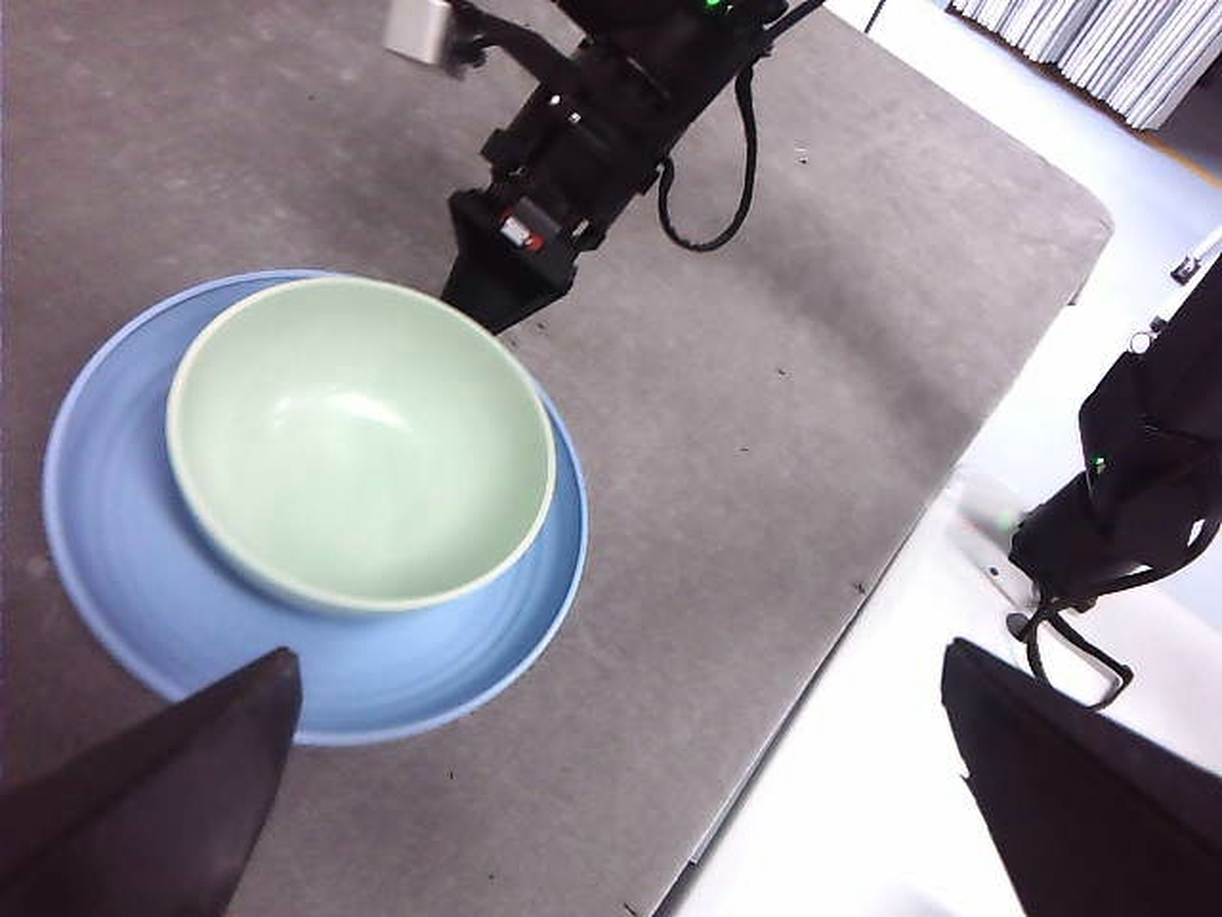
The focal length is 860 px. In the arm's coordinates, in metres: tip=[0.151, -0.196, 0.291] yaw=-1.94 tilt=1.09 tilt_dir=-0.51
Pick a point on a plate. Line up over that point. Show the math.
Plate: at (117, 554)
Spot straight below the gripper: below the image
Gap right in the image ≈ -0.141 m
Gap up in the image ≈ 0.119 m
Image right, in the arm's axes = (cos(yaw), sin(yaw)) = (cos(-1.94), sin(-1.94)) = (-0.361, -0.933)
Image up, in the arm's axes = (-sin(yaw), cos(yaw)) = (0.933, -0.361)
Move = gap right × image right + gap up × image up = -0.141 × (-0.361, -0.933) + 0.119 × (0.933, -0.361) = (0.162, 0.089) m
Goal = tip + move = (0.151, -0.196) + (0.162, 0.089) = (0.313, -0.107) m
Length of the move = √(0.162² + 0.089²) = 0.185 m
Lined up before moving (within 0.02 m)? 0.185 ≥ 0.02, so no
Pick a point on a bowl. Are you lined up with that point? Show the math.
Bowl: at (354, 432)
Spot straight below the gripper: below the image
Gap right in the image ≈ -0.073 m
Gap up in the image ≈ 0.194 m
Image right, in the arm's axes = (cos(yaw), sin(yaw)) = (cos(-1.94), sin(-1.94)) = (-0.361, -0.933)
Image up, in the arm's axes = (-sin(yaw), cos(yaw)) = (0.933, -0.361)
Move = gap right × image right + gap up × image up = -0.073 × (-0.361, -0.933) + 0.194 × (0.933, -0.361) = (0.207, -0.002) m
Goal = tip + move = (0.151, -0.196) + (0.207, -0.002) = (0.358, -0.198) m
Length of the move = √(0.207² + (-0.002)²) = 0.207 m
Lined up (within 0.02 m)? 0.207 ≥ 0.02, so no
